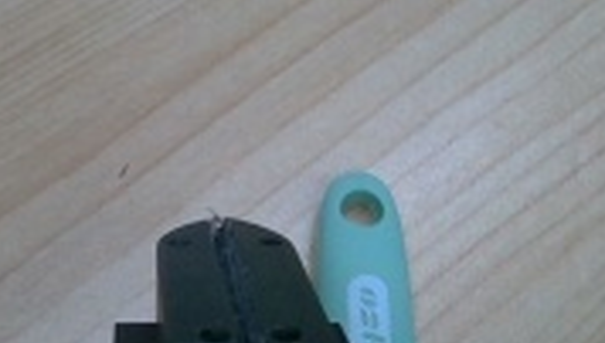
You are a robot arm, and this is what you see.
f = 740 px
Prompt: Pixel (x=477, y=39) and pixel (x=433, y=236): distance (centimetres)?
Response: Approximately 4.9 centimetres.

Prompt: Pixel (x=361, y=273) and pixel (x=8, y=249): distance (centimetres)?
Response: Approximately 6.7 centimetres.

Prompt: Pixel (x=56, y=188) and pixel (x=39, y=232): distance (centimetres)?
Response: Approximately 1.0 centimetres.

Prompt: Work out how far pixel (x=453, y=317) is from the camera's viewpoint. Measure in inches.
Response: Approximately 5.6 inches.

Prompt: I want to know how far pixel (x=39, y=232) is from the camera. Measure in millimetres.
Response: Approximately 138 millimetres.

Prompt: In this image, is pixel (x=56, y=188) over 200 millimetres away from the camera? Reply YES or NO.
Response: NO.

